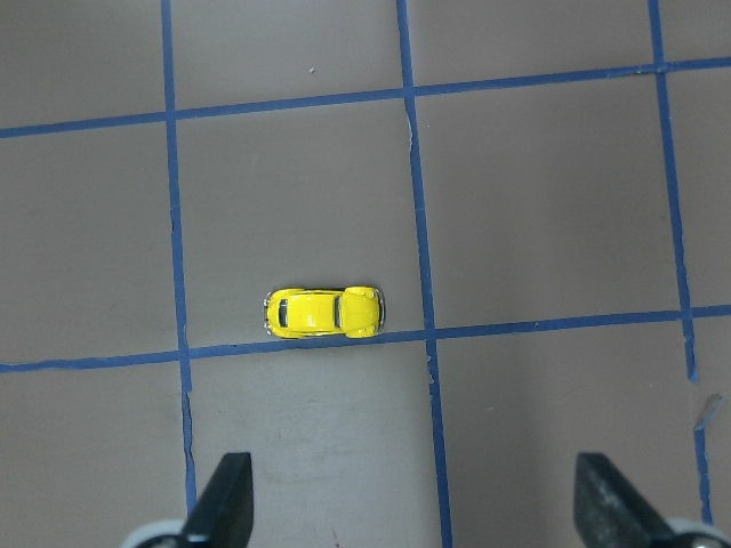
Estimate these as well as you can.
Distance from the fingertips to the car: 32.6 centimeters.
